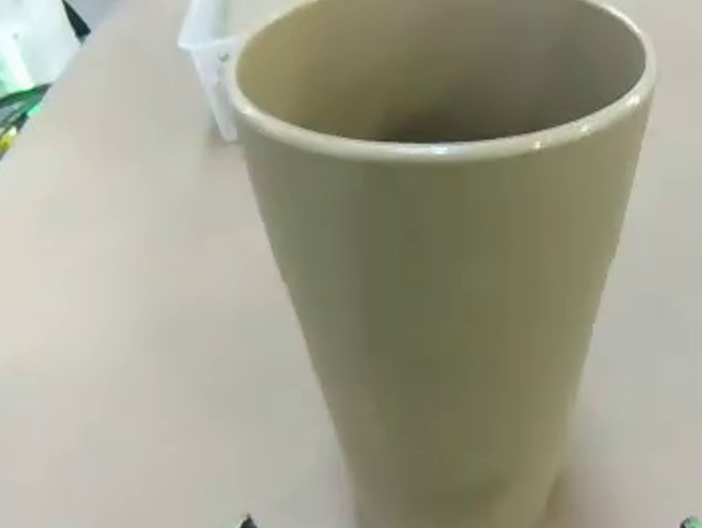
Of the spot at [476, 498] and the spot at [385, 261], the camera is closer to the spot at [385, 261].
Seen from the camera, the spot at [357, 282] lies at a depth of 13 centimetres.
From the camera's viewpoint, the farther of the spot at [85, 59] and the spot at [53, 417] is the spot at [85, 59].
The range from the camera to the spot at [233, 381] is 29 centimetres.
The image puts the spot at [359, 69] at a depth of 18 centimetres.
